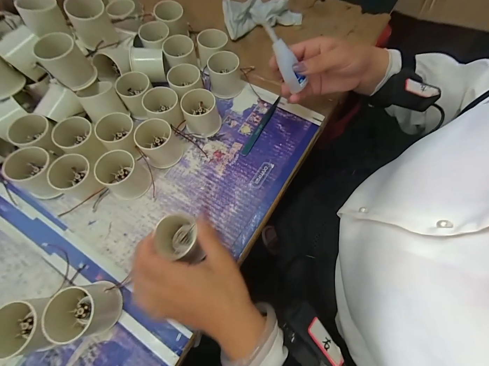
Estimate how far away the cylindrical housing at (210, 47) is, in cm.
39.8
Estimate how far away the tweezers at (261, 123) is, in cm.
36.8
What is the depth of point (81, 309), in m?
0.23
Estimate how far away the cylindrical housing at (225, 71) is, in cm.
38.3
